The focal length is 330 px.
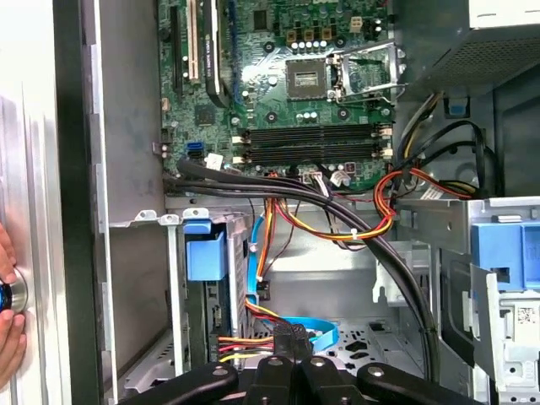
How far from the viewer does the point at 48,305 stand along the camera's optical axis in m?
0.393

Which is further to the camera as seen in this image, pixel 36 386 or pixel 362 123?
pixel 36 386

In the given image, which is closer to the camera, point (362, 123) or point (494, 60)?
point (494, 60)

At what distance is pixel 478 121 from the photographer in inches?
13.64

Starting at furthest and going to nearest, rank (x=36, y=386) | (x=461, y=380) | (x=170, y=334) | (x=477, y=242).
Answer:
(x=36, y=386), (x=170, y=334), (x=461, y=380), (x=477, y=242)

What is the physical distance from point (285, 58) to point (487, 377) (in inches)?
12.69

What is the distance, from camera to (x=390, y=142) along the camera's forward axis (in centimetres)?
33.6

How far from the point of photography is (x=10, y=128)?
395 millimetres

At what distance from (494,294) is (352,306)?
210mm

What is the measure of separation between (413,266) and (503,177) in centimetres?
13.5

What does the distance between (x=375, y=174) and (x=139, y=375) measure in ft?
0.911

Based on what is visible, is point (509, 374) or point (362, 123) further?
point (362, 123)

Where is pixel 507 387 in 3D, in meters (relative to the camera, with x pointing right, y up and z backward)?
(0.144, -0.110, -0.200)

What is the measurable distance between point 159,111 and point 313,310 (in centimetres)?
27.5

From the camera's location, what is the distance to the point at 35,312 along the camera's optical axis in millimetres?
393

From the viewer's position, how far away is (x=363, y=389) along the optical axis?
0.105 m

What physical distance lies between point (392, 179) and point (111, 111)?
0.265 metres

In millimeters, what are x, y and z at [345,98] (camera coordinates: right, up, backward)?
(78, 112, -346)

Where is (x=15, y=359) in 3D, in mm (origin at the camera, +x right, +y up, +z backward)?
(-295, -178, -382)

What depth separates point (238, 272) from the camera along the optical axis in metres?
0.245

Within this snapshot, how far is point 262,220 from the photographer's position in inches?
12.05

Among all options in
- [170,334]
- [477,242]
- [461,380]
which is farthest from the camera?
[170,334]

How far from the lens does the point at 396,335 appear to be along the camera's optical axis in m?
0.341
